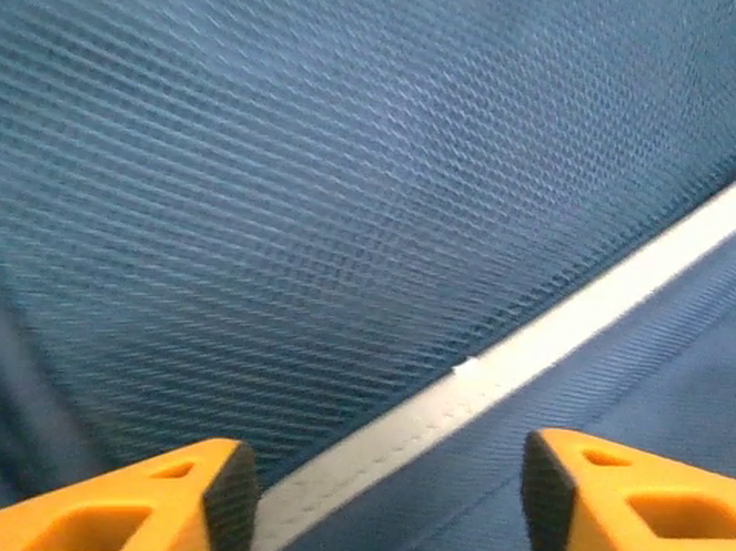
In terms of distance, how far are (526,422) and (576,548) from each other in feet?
0.18

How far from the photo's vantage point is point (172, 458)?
0.274ft

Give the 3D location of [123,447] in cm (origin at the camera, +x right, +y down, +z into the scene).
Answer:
(-4.3, 3.0, 10.7)

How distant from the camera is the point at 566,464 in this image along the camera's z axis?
78mm

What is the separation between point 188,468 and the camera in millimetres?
82

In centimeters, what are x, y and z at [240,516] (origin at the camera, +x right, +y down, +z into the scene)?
(-1.9, 3.6, 9.2)

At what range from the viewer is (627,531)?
0.205 ft

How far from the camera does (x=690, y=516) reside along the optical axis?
72 mm

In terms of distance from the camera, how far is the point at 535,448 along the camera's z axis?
0.295ft

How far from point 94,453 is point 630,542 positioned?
0.09 meters

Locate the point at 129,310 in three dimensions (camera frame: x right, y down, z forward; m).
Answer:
(-0.041, 0.006, 0.104)

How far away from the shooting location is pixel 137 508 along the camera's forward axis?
0.238 ft

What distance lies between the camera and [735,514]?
6.6 cm

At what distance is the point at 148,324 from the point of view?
0.10 m
